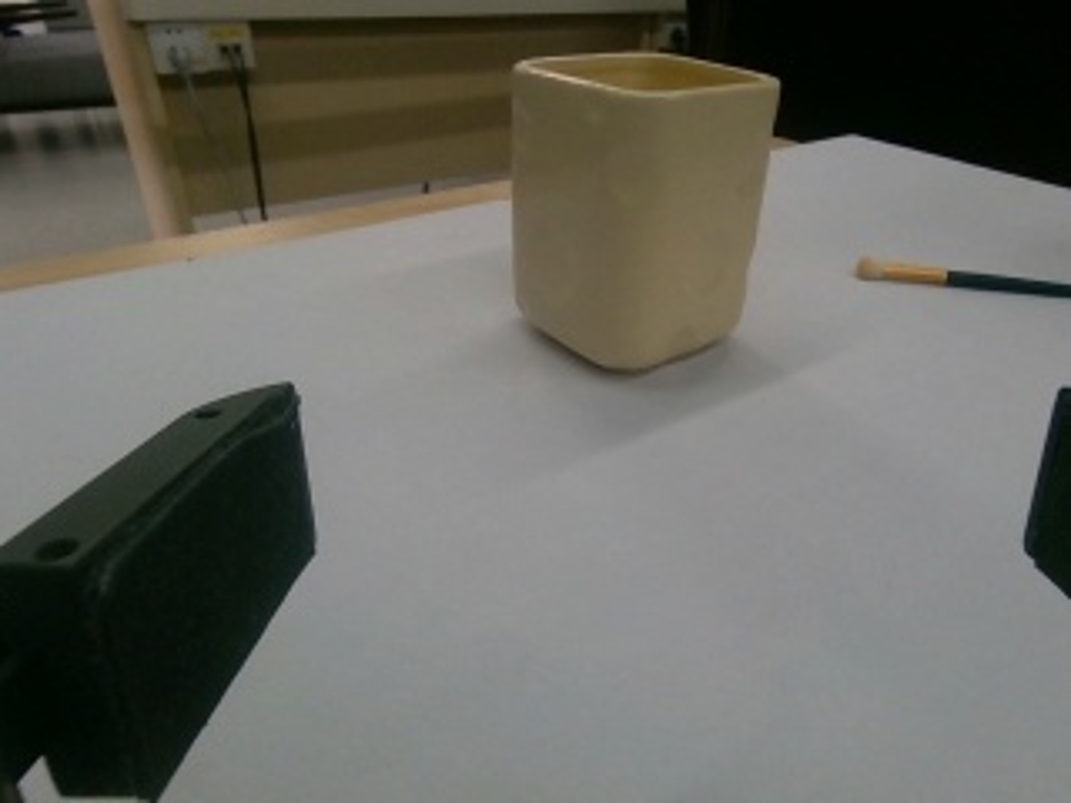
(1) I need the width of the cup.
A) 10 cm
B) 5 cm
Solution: A
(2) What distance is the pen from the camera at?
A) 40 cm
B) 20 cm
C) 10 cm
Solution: A
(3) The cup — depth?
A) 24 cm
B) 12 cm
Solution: A
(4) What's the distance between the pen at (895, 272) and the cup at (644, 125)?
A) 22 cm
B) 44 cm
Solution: A
